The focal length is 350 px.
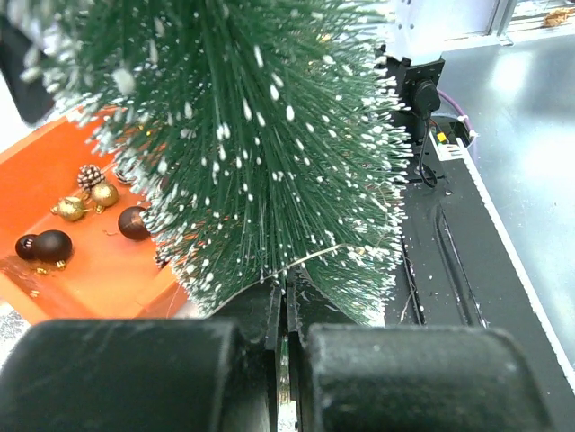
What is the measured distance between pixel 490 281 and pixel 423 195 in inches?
5.75

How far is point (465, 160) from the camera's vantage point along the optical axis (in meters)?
0.527

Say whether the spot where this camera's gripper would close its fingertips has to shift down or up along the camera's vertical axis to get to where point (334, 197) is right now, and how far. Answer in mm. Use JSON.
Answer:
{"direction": "up", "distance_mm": 26}

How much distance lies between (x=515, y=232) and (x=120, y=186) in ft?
1.951

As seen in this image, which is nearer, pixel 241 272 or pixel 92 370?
pixel 92 370

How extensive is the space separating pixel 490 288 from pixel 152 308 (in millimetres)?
371

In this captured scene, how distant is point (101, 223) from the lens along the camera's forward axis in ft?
1.781

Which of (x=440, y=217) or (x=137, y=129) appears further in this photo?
(x=440, y=217)

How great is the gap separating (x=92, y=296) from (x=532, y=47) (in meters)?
0.892

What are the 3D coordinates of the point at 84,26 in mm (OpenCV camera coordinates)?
(-42, -39, 70)

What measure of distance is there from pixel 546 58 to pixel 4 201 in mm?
965

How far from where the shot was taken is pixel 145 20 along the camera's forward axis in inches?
2.84

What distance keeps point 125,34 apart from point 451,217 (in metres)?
0.470

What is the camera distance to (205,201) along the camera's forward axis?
9.6 cm

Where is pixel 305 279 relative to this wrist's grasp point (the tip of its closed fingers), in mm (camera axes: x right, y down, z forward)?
(7, 0, -35)

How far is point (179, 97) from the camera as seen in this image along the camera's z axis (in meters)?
0.080

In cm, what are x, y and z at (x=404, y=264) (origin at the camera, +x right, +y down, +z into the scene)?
(14.6, 5.6, 43.9)

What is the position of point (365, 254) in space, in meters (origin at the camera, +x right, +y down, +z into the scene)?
(0.026, 0.012, 0.121)

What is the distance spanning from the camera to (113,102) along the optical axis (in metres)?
0.078

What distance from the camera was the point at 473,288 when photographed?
40.4cm

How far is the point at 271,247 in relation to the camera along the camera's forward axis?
0.343 ft

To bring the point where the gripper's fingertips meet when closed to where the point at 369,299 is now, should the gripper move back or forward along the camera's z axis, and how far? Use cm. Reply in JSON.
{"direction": "back", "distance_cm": 1.9}

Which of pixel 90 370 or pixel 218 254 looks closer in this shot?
pixel 90 370

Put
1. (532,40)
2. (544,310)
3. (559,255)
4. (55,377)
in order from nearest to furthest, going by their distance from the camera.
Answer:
(55,377) → (544,310) → (559,255) → (532,40)

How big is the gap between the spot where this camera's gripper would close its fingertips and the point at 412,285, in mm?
318

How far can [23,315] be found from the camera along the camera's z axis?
0.343m

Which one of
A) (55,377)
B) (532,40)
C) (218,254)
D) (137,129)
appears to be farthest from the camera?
(532,40)
